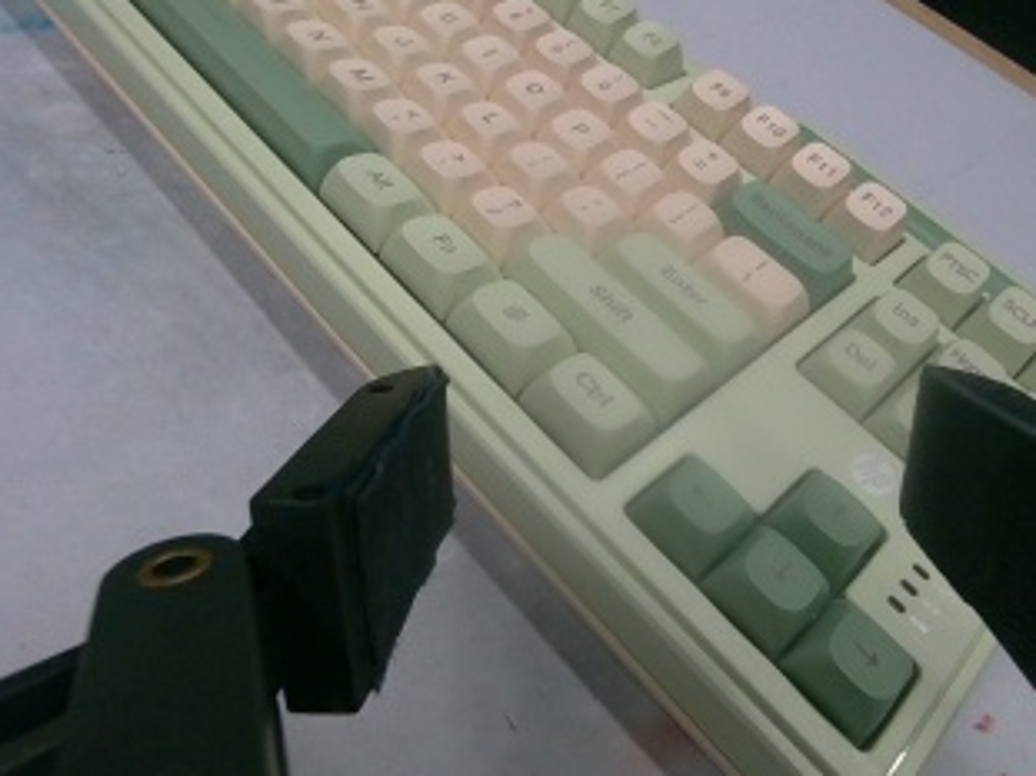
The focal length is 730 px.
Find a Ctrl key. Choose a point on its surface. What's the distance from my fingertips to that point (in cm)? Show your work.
Where the fingertips would meet: pixel (678, 435), depth ~ 11.2 cm
Ctrl key: pixel (591, 414), depth ~ 13.8 cm
Forward = object depth - fingertip depth = 13.8 - 11.2 = 2.6 cm
Right of the fingertips ~ -1.4 cm
Down from the fingertips ~ -0.2 cm
Straight-line distance = sqrt(forward**2 + right**2 + down**2) = sqrt(2.6**2 + (-1.4)**2 + (-0.2)**2) = 3.0 cm
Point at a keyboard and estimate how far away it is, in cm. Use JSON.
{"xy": [547, 218], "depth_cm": 17.3}
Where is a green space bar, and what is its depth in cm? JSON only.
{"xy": [258, 81], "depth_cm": 17.2}
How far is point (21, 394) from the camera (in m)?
0.139
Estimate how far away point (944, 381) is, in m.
0.092
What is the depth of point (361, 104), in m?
0.176
